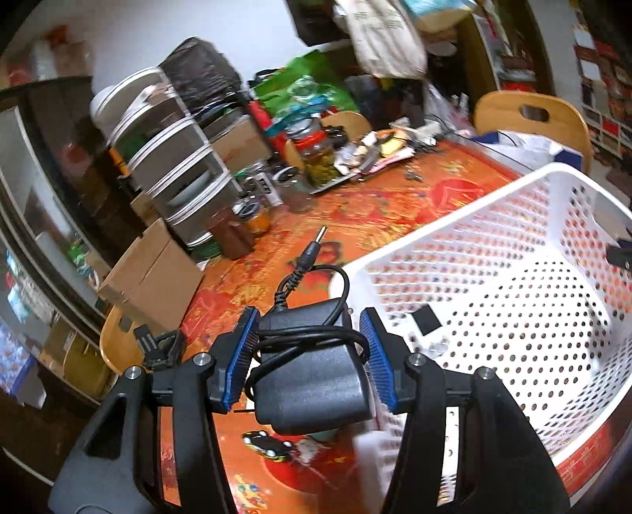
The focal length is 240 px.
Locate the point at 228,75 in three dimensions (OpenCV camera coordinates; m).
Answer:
(-0.376, -0.793, 0.863)

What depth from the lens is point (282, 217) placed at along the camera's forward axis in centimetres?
66.2

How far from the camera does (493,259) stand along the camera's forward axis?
226mm

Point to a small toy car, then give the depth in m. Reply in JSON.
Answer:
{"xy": [267, 445], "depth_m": 0.201}

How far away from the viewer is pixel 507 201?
0.19 m

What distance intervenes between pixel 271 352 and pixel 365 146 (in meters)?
0.67

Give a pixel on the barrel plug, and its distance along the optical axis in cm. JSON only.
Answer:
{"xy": [310, 253], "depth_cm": 16.6}

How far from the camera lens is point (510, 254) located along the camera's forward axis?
223 millimetres

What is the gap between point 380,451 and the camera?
97mm

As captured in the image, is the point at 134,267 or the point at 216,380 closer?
the point at 216,380

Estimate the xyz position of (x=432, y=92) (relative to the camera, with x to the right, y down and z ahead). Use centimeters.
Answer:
(45.1, -57.2, 67.5)

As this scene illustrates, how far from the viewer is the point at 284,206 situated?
2.341ft

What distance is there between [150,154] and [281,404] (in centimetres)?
65.0

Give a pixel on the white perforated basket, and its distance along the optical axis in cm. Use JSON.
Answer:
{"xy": [466, 222], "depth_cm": 20.0}

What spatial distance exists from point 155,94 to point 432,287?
2.332 ft

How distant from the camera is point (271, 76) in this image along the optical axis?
36.17 inches

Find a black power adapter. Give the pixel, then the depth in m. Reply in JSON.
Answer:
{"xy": [312, 380], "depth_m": 0.092}

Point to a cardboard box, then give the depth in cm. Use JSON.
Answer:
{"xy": [152, 277], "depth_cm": 47.4}

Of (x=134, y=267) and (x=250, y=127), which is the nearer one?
(x=134, y=267)

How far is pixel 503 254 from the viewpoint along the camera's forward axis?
8.76 inches

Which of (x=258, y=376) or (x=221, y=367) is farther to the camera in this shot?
(x=258, y=376)

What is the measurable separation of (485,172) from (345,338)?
504 millimetres
